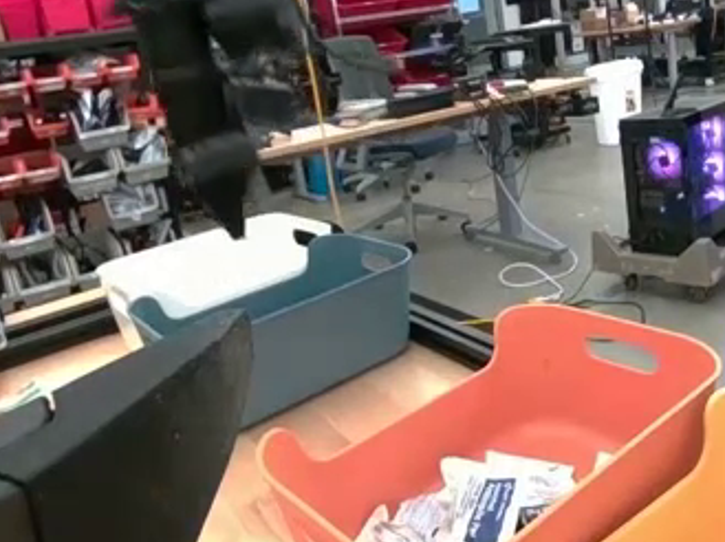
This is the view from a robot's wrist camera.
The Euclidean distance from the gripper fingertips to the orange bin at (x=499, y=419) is 34.6cm.
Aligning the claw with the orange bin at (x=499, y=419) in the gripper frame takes 2.8cm right and 21.6cm down.
